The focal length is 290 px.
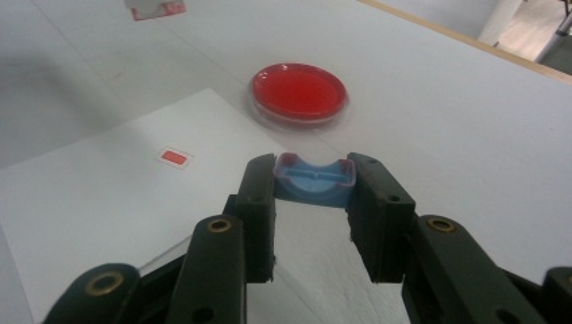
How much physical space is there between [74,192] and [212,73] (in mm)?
146

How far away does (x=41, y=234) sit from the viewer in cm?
14.2

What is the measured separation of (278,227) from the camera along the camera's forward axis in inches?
6.23

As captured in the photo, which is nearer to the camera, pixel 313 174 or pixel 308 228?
pixel 313 174

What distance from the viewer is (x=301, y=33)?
34.2 cm

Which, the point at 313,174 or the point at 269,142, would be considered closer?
the point at 313,174

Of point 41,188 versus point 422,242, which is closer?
point 422,242

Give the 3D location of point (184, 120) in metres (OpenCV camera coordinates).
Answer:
(-0.073, -0.029, 0.210)

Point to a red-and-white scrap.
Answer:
(155,8)

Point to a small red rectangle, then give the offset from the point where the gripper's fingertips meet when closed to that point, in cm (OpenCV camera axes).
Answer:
[173, 157], offset (-8.0, -0.9, 7.3)

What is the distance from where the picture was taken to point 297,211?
16.7cm

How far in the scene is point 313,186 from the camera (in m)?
0.080

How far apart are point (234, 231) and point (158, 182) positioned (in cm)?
12.7

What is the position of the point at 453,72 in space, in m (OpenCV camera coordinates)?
(0.180, -0.096, 0.312)

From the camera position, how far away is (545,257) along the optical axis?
0.536ft

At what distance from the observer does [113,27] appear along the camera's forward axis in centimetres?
30.1

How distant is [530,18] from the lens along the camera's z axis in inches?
100.75

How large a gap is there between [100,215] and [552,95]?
410mm

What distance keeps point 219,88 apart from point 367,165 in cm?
18.8
